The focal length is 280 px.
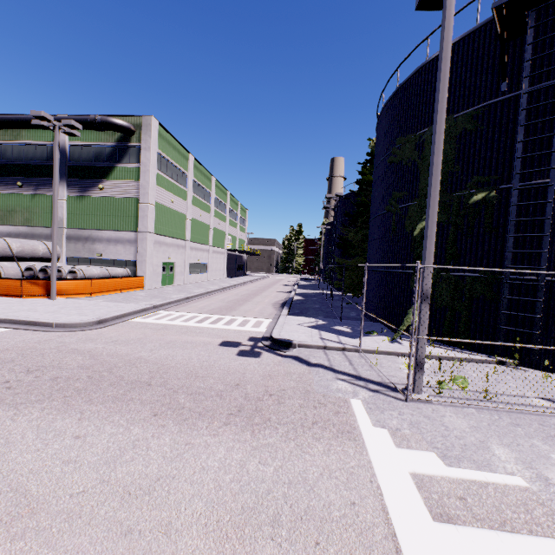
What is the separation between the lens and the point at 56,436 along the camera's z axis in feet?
15.0

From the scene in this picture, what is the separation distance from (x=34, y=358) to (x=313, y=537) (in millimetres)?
8657

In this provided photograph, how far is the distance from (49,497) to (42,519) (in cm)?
32

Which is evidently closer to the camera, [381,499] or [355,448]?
[381,499]

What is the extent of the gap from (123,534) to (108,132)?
97.6 ft

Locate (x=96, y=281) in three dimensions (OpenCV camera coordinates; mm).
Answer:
(-12298, 265, 18875)

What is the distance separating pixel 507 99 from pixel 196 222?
31.5 m

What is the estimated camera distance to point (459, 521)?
11.3ft

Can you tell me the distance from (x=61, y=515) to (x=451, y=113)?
15448 millimetres

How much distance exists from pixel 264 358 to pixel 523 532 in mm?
6548

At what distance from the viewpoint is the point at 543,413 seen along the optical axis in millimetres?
6102

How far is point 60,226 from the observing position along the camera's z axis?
25156mm

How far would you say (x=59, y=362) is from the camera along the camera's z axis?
7.67 meters

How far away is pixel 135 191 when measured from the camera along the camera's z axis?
966 inches

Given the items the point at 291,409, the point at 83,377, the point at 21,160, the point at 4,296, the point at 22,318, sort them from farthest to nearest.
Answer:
the point at 21,160
the point at 4,296
the point at 22,318
the point at 83,377
the point at 291,409

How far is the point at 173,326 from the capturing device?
12438 millimetres

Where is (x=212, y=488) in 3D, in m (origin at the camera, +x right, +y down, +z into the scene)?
(-0.86, 2.82, 3.71)

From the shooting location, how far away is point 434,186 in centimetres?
625

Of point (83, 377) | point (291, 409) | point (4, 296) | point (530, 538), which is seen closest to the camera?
point (530, 538)

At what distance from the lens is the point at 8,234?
2592 cm

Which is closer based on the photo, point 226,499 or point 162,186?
point 226,499

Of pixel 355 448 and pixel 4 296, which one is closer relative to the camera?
pixel 355 448

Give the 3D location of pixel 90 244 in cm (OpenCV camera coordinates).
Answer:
(-1695, -295, 2517)
